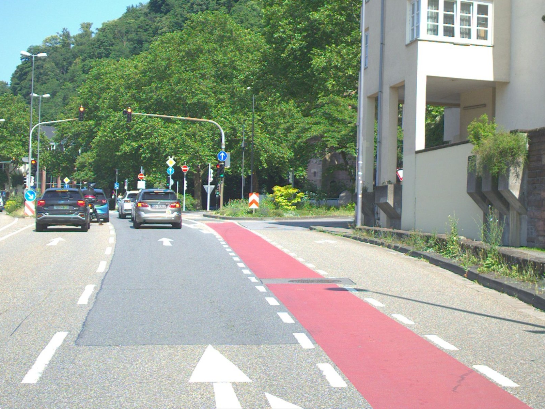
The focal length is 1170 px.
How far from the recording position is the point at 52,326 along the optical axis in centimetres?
1255

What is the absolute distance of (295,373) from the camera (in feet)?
31.3

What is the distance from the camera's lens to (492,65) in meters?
40.4

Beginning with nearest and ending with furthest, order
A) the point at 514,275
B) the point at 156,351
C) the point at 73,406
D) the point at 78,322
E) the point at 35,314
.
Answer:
the point at 73,406 < the point at 156,351 < the point at 78,322 < the point at 35,314 < the point at 514,275

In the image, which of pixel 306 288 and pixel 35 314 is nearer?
pixel 35 314

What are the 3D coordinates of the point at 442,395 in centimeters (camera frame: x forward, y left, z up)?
(861, -125, -139)

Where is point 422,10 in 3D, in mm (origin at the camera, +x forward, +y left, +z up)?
(40937, -5256, 6738)

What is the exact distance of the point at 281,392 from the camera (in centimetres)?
871

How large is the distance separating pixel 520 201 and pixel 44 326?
19.5m

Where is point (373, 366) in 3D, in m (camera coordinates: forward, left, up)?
(9.81, -0.84, -1.35)

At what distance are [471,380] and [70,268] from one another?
13533 millimetres

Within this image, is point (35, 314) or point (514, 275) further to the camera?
point (514, 275)

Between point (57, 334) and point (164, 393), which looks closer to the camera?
point (164, 393)

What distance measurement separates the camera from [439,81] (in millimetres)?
42020

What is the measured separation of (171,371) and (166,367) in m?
0.22

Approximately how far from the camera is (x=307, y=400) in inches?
331

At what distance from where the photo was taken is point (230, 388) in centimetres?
886

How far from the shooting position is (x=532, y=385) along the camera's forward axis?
9.09 m

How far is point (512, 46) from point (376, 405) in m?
34.2

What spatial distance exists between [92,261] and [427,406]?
1661 cm

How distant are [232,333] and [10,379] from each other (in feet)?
11.1

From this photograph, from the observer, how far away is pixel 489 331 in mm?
12536

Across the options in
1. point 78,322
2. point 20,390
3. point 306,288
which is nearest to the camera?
point 20,390
